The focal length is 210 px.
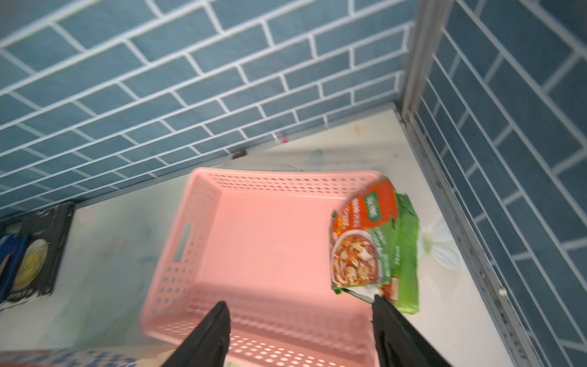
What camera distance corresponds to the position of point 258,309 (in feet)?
1.146

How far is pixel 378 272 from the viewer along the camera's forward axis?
24.4 cm

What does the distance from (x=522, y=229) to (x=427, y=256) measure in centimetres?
11.4

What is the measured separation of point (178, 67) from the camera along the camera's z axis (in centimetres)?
32.7

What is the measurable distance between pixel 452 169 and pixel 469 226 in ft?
0.323

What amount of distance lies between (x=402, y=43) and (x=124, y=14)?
0.418 m

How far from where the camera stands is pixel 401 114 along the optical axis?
454mm

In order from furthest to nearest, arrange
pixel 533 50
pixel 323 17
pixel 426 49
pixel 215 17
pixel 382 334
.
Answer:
pixel 426 49
pixel 323 17
pixel 215 17
pixel 533 50
pixel 382 334

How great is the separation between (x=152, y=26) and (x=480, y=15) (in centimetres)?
42.0

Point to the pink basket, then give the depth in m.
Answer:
(260, 242), 0.395 m

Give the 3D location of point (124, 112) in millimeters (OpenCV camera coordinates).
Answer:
(-319, -135, 382)

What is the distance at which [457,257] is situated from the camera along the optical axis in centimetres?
31.3

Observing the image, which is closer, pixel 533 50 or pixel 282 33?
pixel 533 50

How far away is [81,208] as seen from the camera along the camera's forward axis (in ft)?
1.848

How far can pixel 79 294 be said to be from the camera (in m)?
0.453

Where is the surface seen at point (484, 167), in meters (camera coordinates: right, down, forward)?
(0.276, -0.031, 0.302)

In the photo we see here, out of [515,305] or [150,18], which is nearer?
[150,18]

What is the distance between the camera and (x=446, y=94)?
1.137ft
